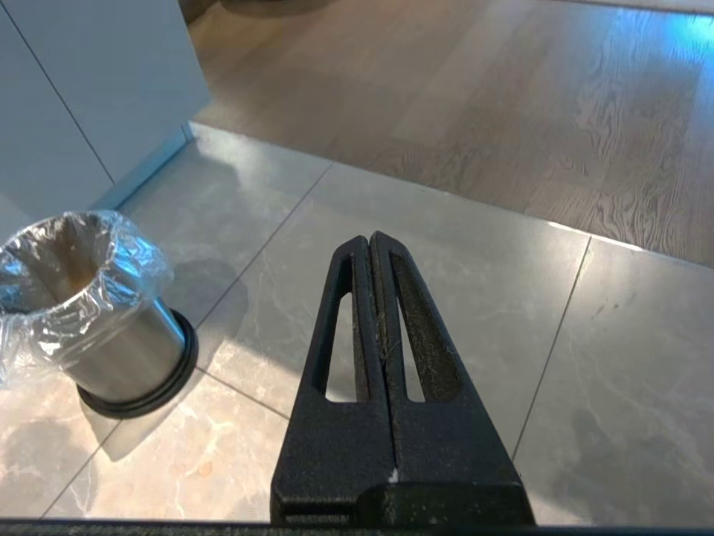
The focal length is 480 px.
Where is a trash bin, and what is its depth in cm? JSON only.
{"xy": [73, 315], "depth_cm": 60.7}
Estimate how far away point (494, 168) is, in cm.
106.7
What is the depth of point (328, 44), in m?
1.475
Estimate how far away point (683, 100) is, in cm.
113.2
